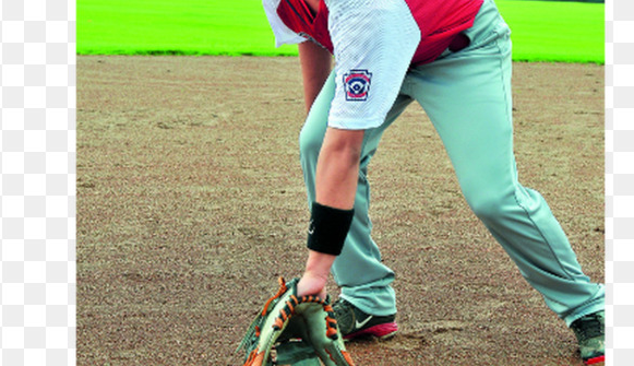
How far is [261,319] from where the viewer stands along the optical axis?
8.40ft

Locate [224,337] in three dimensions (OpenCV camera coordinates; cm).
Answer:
(-30, 50, 297)

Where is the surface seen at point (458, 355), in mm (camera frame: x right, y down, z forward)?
(448, 544, 2836)

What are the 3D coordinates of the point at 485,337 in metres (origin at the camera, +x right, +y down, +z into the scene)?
(0.56, 0.51, 2.99)

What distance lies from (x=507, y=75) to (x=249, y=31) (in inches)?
433

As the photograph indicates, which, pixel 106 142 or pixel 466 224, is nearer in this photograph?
pixel 466 224

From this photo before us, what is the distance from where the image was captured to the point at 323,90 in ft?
9.50

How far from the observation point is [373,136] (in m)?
2.93

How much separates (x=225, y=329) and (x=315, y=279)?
2.30ft

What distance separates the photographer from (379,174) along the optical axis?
5290 millimetres

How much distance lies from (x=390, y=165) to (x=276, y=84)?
3295mm

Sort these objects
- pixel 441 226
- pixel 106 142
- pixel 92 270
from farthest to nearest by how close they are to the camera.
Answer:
1. pixel 106 142
2. pixel 441 226
3. pixel 92 270

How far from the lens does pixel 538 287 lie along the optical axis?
2826 millimetres

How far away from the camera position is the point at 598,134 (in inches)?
260

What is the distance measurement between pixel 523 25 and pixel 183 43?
7288mm

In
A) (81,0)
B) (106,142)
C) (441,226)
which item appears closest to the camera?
(441,226)

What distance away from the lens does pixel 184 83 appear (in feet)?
27.4

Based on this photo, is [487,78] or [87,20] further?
[87,20]

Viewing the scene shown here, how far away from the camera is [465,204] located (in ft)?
15.3

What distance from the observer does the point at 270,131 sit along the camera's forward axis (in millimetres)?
6514

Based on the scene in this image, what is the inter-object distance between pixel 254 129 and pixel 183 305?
3.44m

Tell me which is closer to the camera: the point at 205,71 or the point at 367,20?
the point at 367,20

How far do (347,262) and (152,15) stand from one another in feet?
41.6
